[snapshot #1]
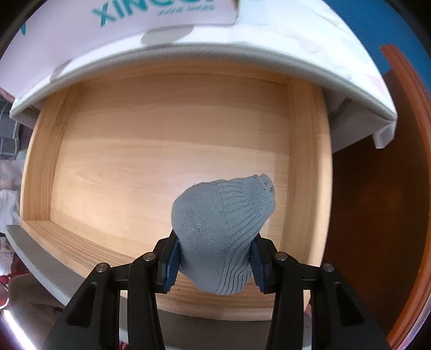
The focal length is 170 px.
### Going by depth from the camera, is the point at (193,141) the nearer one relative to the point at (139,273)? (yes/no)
no

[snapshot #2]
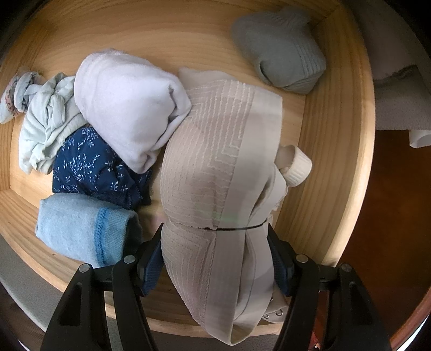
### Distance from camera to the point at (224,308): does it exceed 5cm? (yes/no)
yes

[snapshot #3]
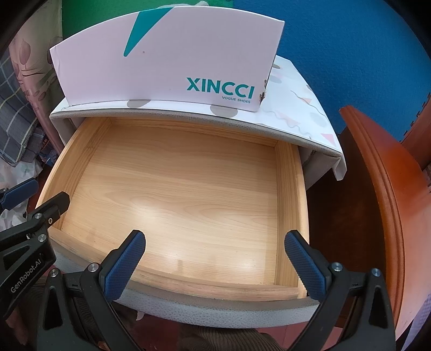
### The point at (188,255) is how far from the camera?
21.1cm

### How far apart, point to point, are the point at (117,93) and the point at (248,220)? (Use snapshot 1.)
25.0cm

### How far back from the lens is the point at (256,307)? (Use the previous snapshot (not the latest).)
7.4cm

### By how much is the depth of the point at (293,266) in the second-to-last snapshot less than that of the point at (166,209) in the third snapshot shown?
16.9cm

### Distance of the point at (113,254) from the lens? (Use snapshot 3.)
7.4cm

